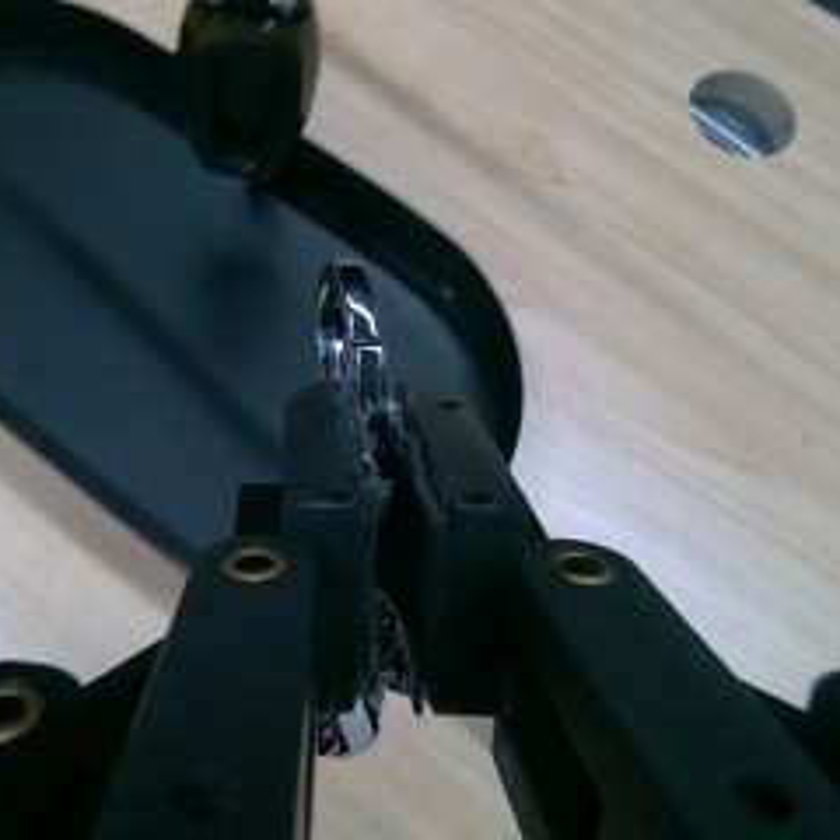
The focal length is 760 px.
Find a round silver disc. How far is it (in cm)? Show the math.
Pixel: (743, 113)
Opposite edges: (707, 77), (779, 149)
Apparent size = √((779 − 707)² + (149 − 77)²) = 102 px
Actual size ≈ 4.7 cm
Distance = focal length × actual size ÷ apparent size = 760 × 4.7 ÷ 102 = 35.0 cm
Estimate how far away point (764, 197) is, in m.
0.335
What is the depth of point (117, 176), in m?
0.315
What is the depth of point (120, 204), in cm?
31.1
